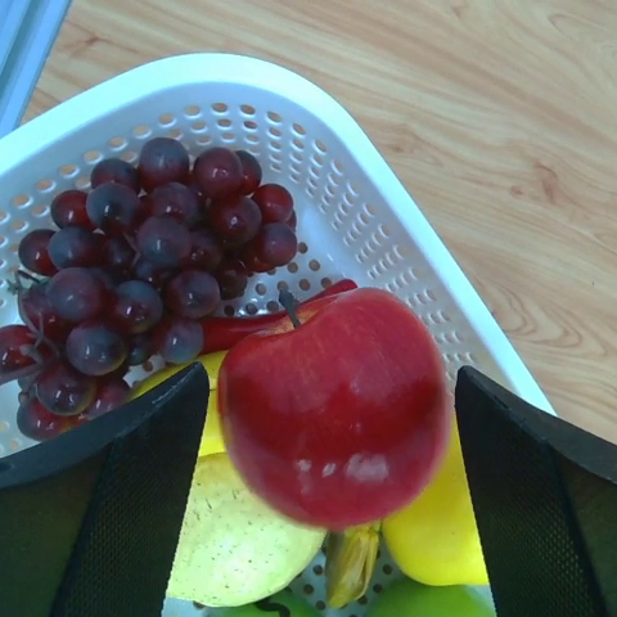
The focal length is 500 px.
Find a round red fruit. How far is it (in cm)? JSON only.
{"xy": [333, 405], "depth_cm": 12.9}
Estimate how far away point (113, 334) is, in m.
0.184
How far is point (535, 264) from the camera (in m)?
0.296
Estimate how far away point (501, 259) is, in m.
0.295
